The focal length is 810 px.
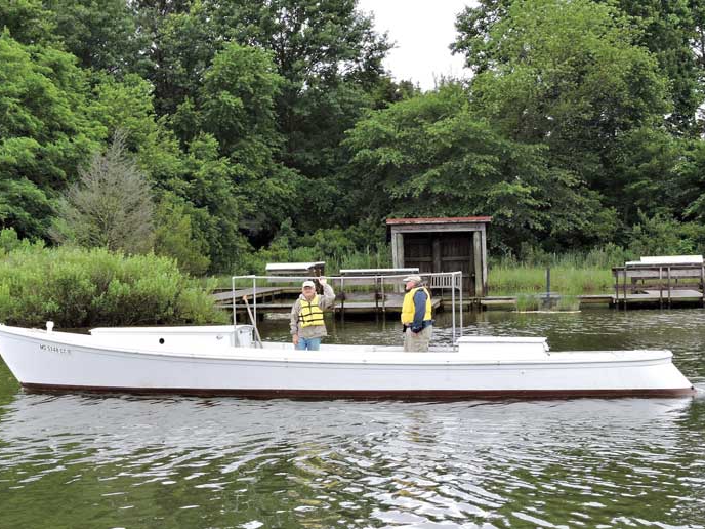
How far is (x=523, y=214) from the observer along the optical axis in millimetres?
35648

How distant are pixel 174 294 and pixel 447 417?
10.2m

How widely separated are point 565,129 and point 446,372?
30207 mm

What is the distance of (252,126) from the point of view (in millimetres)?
40880

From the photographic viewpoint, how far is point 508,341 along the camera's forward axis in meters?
11.9

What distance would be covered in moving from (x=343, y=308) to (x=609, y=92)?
800 inches

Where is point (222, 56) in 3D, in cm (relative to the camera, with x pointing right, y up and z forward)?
(-624, 998, 3892)

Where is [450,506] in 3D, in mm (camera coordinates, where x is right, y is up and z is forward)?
(880, -2180, 7315)

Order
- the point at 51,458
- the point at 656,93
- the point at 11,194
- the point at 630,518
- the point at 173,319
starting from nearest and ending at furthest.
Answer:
1. the point at 630,518
2. the point at 51,458
3. the point at 173,319
4. the point at 11,194
5. the point at 656,93

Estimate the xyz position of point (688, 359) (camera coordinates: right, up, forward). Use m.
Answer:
(6.00, -1.70, 14.63)

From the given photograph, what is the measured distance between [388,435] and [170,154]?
2708 cm

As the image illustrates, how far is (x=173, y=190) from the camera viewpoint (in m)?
33.4

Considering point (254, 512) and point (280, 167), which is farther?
point (280, 167)

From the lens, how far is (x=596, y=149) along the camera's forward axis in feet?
133

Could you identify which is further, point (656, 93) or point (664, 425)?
point (656, 93)

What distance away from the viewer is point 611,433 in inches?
387

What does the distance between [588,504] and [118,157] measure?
2281 cm

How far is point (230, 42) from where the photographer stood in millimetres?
40516

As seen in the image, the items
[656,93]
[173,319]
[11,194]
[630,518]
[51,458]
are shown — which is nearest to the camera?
[630,518]

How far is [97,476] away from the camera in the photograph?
27.4ft

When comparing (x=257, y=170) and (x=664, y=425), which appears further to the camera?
(x=257, y=170)

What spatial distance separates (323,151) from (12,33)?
16.5 m

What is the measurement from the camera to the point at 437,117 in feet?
128
